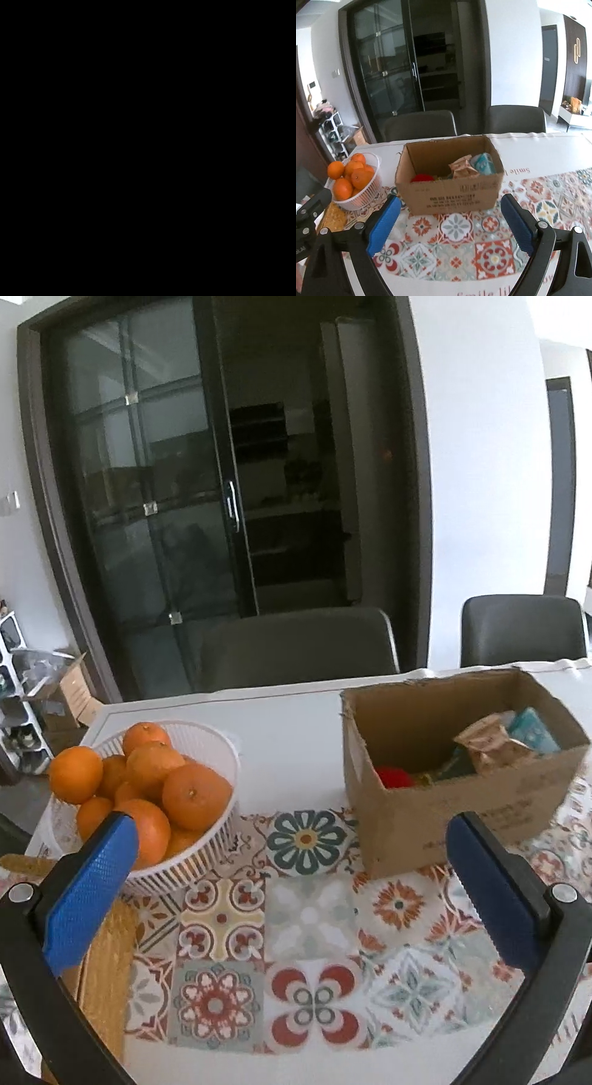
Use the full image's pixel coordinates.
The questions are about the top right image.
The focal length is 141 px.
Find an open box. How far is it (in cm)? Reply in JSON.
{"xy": [450, 185], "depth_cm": 28.4}
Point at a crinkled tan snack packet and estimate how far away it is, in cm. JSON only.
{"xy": [463, 168], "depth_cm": 33.4}
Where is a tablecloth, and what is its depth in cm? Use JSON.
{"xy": [551, 201], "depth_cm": 34.7}
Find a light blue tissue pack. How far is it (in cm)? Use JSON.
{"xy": [483, 163], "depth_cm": 34.1}
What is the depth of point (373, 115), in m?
1.560
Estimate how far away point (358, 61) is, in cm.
106.1
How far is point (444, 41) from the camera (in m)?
1.287
